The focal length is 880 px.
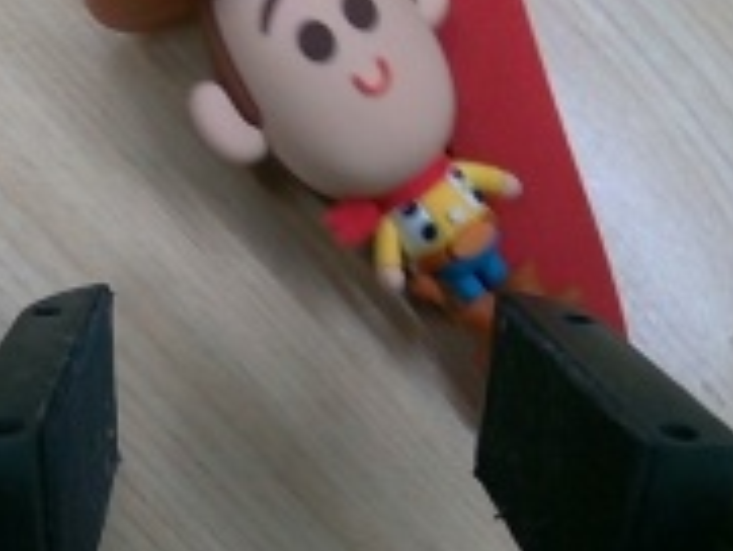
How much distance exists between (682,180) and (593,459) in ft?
0.249

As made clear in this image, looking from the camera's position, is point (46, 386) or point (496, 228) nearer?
point (46, 386)

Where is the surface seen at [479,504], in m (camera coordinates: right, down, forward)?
(0.016, 0.034, 0.132)

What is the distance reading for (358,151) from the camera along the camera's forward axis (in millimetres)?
107

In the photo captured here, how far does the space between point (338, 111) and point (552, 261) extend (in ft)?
0.130

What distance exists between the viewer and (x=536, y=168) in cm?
12.7

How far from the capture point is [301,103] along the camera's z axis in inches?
4.12

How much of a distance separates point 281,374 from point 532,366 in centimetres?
4.5

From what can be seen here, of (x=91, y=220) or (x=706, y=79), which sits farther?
(x=706, y=79)

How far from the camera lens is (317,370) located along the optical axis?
12.7cm

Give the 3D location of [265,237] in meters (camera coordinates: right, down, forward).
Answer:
(-0.015, -0.005, 0.126)

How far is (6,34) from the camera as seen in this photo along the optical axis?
119 mm

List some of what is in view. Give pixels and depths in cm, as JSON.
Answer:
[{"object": "cowboy-doll keychain", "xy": [354, 54], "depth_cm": 10.4}, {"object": "red strap", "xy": [508, 107], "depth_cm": 12.7}]

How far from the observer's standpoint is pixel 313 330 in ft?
0.418

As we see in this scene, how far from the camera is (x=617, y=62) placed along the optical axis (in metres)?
0.142

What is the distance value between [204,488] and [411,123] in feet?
0.188

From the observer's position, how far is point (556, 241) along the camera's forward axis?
12.6 cm

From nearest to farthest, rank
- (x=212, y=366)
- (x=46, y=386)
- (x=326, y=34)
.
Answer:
(x=46, y=386) < (x=326, y=34) < (x=212, y=366)
